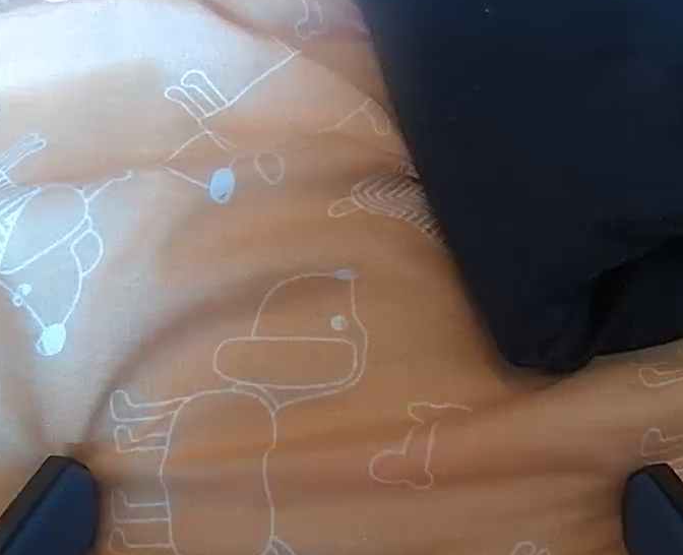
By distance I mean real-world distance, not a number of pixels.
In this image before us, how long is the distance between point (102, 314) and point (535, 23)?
0.12 m

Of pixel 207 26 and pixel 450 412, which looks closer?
pixel 450 412

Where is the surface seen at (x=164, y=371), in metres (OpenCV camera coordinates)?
(-0.033, 0.017, 0.113)

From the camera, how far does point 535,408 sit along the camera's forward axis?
0.355 ft

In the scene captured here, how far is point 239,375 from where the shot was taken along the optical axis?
0.11m

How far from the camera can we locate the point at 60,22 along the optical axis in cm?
16.7

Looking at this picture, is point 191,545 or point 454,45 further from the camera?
point 454,45

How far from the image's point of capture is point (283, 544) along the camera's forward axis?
9.8 cm

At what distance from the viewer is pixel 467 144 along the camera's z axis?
0.13 m

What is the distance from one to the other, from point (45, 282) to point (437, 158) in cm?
8.8

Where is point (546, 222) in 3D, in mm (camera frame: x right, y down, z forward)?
(39, -11, 115)

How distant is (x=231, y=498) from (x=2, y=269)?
2.76 inches

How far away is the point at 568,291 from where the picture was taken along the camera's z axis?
10.9 cm

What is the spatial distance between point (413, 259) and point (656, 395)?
0.182ft

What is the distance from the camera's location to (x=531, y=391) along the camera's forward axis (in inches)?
4.39

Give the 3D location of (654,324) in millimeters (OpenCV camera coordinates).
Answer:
(60, 9, 110)

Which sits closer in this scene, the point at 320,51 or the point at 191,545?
the point at 191,545

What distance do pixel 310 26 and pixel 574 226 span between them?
0.10 meters

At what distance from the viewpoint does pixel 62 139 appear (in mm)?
145

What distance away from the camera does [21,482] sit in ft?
0.33
